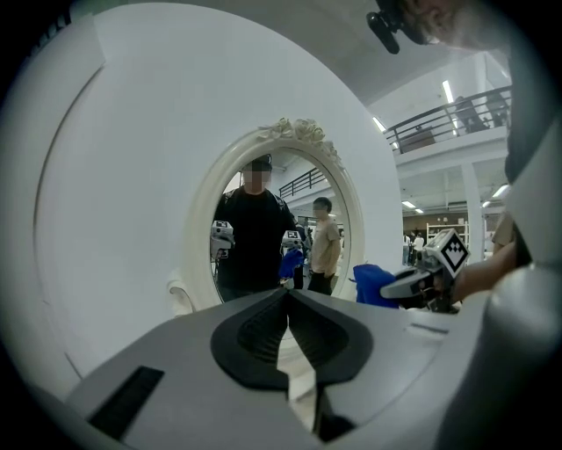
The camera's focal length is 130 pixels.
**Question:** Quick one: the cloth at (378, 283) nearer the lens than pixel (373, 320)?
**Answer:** Nope

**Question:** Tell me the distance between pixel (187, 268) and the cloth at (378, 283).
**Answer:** 37.0 cm

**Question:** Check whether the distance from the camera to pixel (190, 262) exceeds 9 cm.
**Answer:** Yep

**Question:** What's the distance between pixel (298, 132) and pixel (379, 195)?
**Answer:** 57.9 cm

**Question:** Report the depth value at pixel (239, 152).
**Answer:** 26.0 cm

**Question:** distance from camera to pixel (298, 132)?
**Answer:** 32.5 cm

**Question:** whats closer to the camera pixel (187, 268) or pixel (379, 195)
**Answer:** Pixel (187, 268)

